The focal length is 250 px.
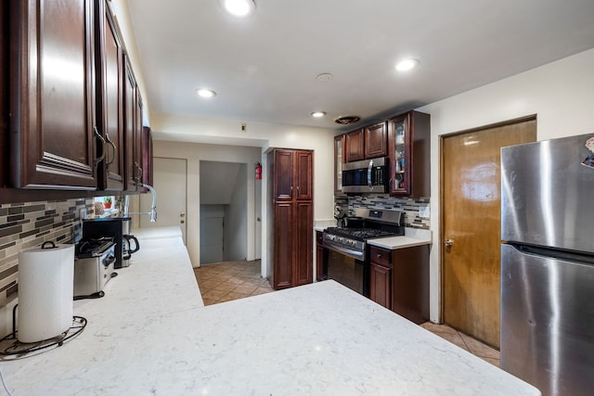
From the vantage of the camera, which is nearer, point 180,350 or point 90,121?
point 90,121

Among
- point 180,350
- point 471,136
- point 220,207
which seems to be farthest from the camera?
point 220,207

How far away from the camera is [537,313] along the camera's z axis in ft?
4.66

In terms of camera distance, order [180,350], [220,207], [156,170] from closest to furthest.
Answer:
[180,350], [156,170], [220,207]

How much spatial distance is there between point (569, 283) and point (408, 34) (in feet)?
5.32

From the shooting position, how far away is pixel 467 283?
243cm

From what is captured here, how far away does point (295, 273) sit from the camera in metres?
3.58

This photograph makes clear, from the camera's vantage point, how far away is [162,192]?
14.0 ft

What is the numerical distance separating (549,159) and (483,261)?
1275 millimetres

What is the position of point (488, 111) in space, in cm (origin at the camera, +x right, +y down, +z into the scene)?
(167, -75, 218)

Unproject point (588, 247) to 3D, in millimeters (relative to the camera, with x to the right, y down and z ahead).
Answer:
(1432, 241, 1229)

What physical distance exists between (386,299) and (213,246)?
458 cm

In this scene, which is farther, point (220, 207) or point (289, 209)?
point (220, 207)

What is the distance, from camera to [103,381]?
2.17 feet

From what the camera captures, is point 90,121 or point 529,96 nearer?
point 90,121

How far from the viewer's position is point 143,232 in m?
3.31

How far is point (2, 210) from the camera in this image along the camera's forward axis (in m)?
0.86

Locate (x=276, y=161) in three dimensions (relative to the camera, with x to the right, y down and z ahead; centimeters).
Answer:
(-29, -50, 347)

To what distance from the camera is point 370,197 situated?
3.48 meters

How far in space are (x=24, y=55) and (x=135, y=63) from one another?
1.58 m

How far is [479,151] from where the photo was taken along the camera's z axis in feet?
7.62

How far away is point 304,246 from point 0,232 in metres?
3.06

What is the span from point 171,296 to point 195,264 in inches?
137
